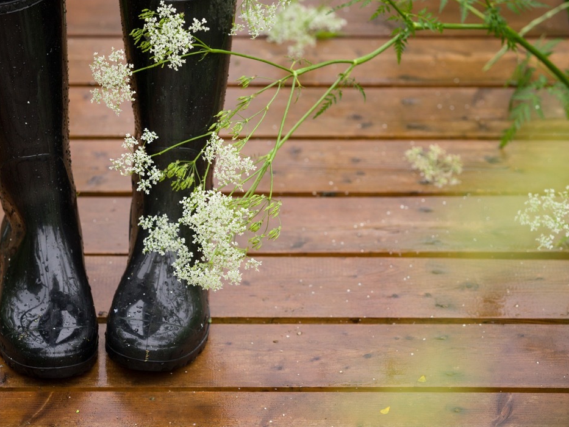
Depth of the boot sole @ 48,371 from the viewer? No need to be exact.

43 in

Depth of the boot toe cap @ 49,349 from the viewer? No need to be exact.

43 in

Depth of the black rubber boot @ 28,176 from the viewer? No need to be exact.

43 in

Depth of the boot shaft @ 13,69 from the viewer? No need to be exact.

41 in

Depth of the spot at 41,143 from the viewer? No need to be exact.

43 in

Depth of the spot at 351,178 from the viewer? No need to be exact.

54 in

